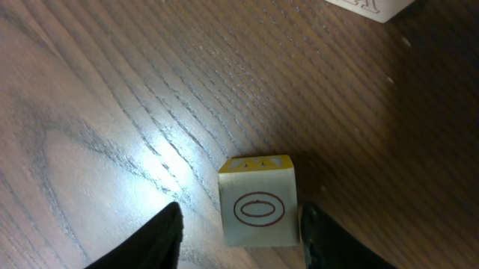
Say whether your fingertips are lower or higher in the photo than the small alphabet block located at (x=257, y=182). lower
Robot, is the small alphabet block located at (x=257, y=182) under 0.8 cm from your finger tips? nope
